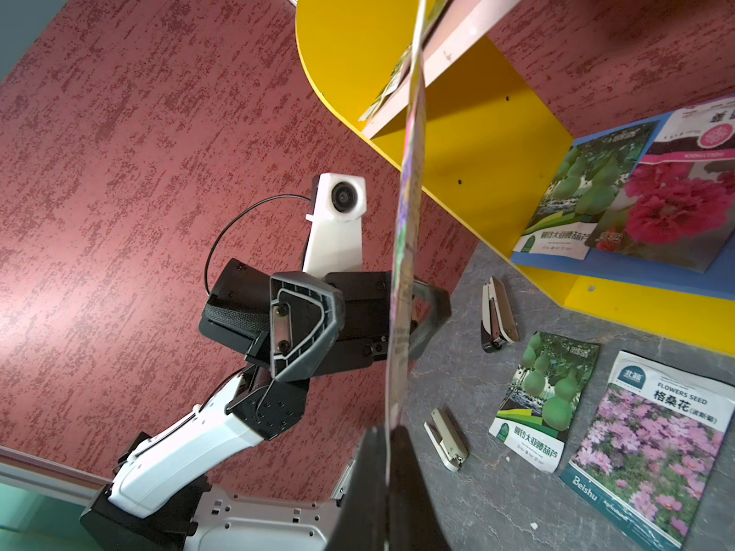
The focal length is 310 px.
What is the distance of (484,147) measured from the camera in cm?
40.7

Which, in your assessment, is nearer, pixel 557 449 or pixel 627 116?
pixel 557 449

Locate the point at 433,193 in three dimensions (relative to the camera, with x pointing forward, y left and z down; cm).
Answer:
(39.7, -8.7, -9.9)

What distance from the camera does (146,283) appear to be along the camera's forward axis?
0.645 metres

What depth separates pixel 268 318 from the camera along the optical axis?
28.2 cm

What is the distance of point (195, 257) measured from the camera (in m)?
0.667

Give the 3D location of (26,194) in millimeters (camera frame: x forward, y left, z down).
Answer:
(579, 602, -133)

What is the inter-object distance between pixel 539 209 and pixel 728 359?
251 millimetres

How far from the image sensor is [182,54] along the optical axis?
63.3cm

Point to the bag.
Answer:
[408, 191]

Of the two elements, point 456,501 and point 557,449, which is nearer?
point 557,449

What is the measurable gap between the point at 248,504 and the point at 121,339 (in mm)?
421

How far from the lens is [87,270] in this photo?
0.614 meters

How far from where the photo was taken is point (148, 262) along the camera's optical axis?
64.3 cm

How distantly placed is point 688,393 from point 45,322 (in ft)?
3.196

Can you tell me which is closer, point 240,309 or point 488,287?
point 240,309

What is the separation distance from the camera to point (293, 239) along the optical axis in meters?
0.723

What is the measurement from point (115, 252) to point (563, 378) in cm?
81.2
